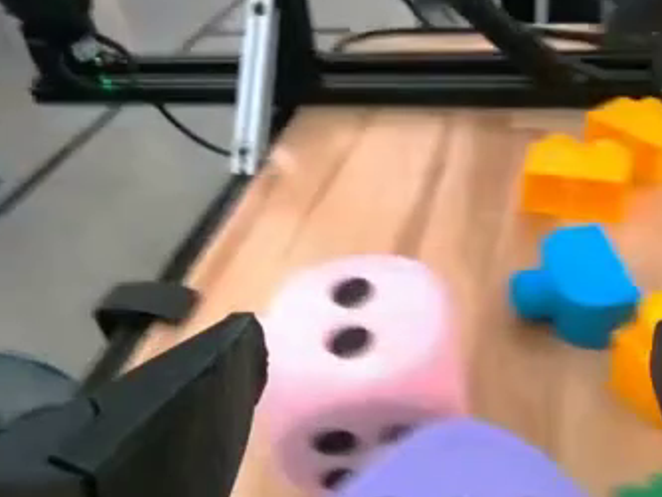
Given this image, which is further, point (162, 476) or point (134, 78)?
point (134, 78)

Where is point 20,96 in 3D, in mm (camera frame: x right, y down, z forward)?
(-1269, -629, 2791)

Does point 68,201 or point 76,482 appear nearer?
point 76,482

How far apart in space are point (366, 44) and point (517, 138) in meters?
0.233

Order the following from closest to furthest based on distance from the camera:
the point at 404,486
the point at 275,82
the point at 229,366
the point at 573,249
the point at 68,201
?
the point at 229,366 → the point at 404,486 → the point at 573,249 → the point at 275,82 → the point at 68,201

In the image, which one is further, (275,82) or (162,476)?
(275,82)

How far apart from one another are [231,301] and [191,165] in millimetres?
1814

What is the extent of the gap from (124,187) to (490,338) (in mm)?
1931

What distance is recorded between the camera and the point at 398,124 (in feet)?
1.739

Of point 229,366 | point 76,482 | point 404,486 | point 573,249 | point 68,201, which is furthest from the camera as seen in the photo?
point 68,201

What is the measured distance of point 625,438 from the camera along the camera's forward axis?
0.919 feet

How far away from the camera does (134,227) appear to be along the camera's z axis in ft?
6.333

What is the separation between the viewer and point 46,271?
183.4 centimetres

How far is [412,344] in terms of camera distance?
0.791 feet

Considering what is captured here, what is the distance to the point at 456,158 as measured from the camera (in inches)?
18.85

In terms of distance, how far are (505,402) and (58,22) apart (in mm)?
516

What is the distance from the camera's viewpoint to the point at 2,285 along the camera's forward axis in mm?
1809

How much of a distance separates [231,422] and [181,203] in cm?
194.5

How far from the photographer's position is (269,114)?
0.550 metres

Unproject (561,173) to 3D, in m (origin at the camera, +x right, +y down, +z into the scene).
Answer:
(0.143, -0.046, 0.388)

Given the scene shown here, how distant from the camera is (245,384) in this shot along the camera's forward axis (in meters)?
0.100

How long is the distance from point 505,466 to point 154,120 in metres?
2.420

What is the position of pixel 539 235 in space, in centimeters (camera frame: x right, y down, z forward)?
(13.1, -0.8, 39.5)
